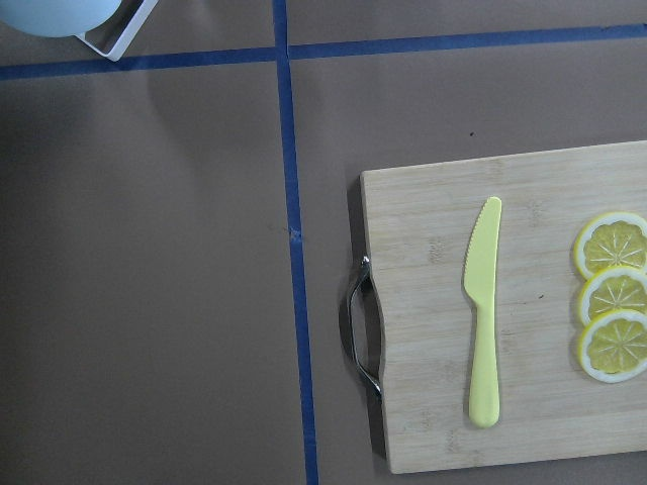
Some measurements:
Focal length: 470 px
The spot at [527, 194] is at a depth of 34.3 centimetres.
The z-distance from the camera to the spot at [252, 80] is 34.7 centimetres.
The camera is separated from the spot at [60, 201] by 35.6 centimetres.
The spot at [60, 201] and the spot at [82, 125] sit about 6.0 centimetres from each other.
A string stretched from the spot at [130, 34] to the spot at [527, 194] would measure 31.1 centimetres.
The z-distance from the camera to the spot at [82, 125] is 35.0 centimetres.
The distance between the lens and the spot at [364, 274] is 35.5 centimetres.
